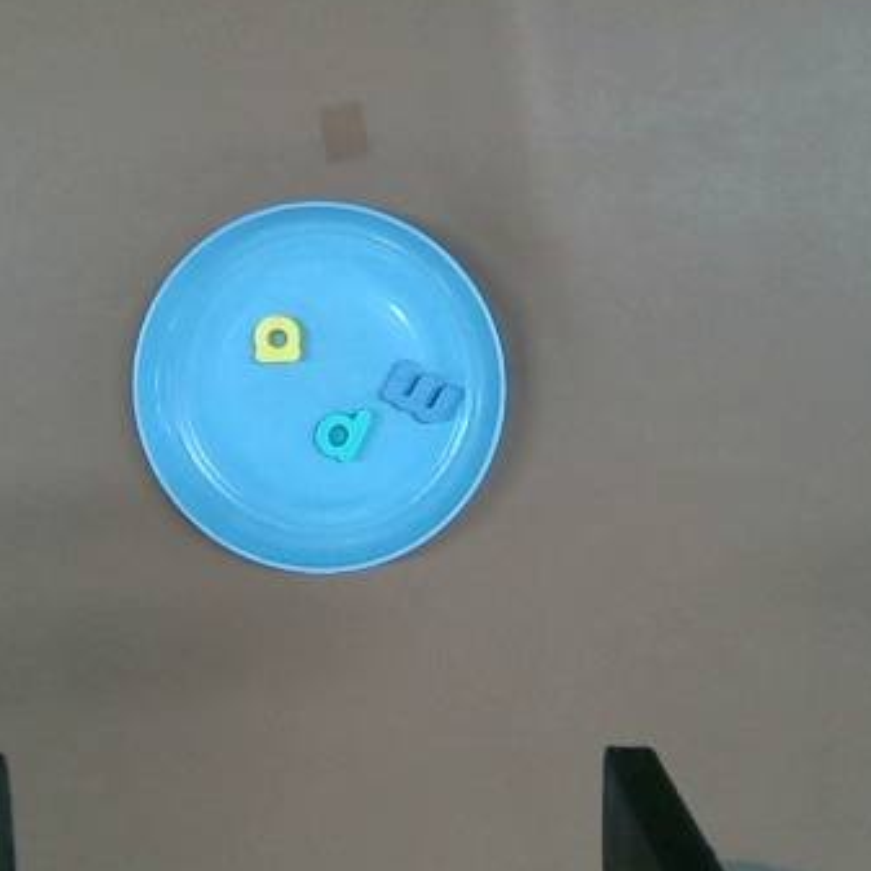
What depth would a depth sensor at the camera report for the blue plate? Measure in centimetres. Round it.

55 cm

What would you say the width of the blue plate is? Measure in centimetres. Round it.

20 cm

